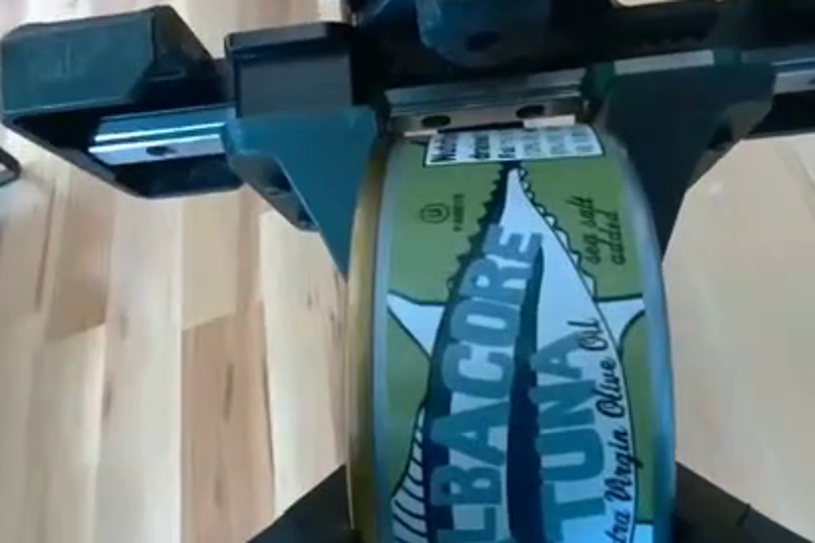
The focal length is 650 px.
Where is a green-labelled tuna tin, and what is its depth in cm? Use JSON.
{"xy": [511, 411], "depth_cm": 7.3}
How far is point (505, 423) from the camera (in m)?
0.07
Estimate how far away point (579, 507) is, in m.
0.07
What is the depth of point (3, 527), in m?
0.29
